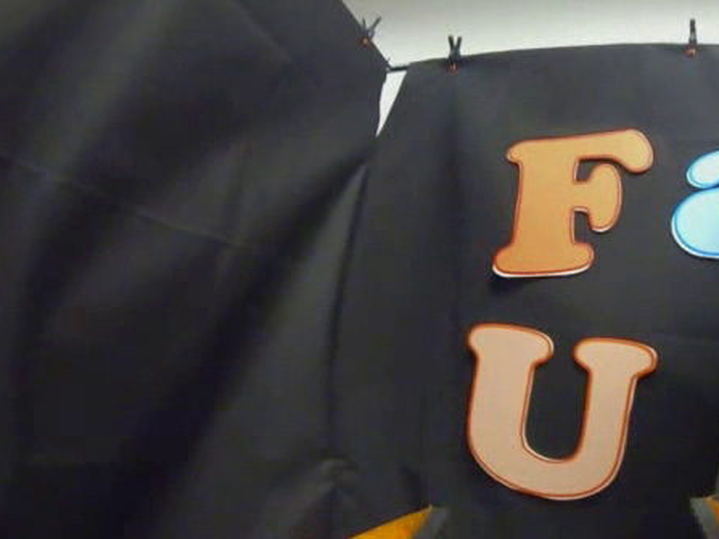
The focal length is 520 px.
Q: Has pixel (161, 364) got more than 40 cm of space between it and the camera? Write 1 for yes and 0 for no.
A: 1
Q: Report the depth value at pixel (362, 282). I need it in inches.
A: 36.0
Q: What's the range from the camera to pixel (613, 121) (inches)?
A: 32.0
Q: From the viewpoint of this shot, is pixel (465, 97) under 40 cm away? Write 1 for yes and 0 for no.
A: 0
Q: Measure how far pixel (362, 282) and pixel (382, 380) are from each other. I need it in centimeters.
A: 19.5
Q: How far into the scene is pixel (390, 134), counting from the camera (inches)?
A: 39.1
